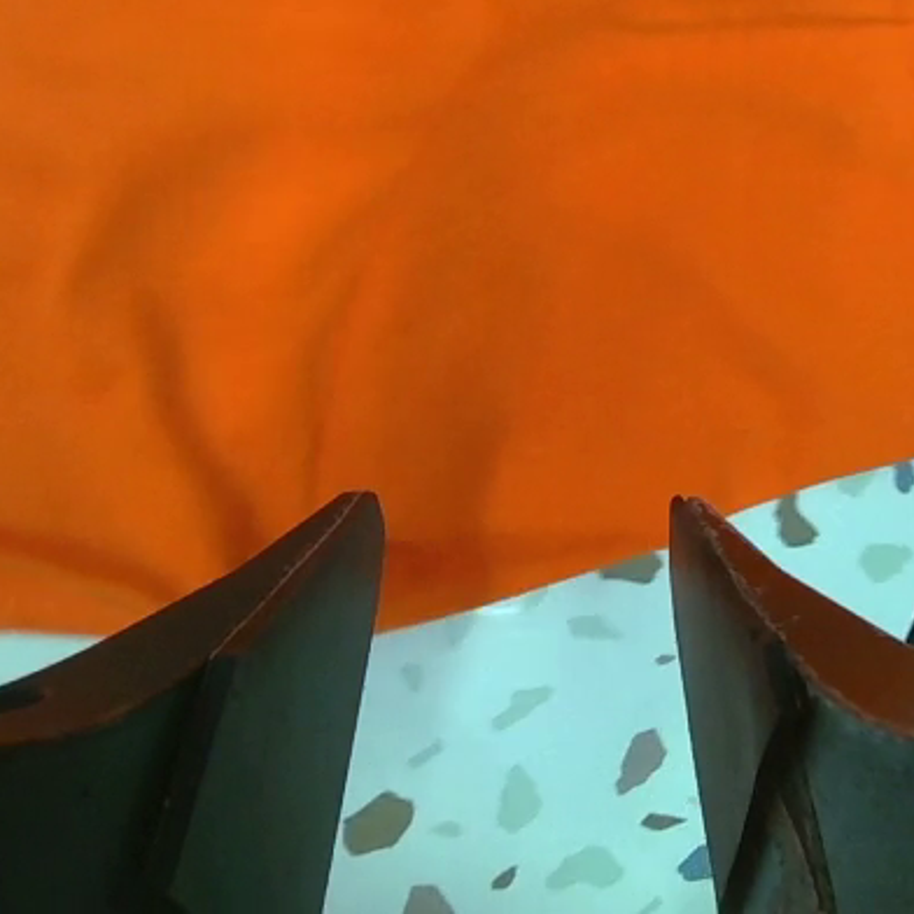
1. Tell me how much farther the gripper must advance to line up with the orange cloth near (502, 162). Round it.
~0.09 m.
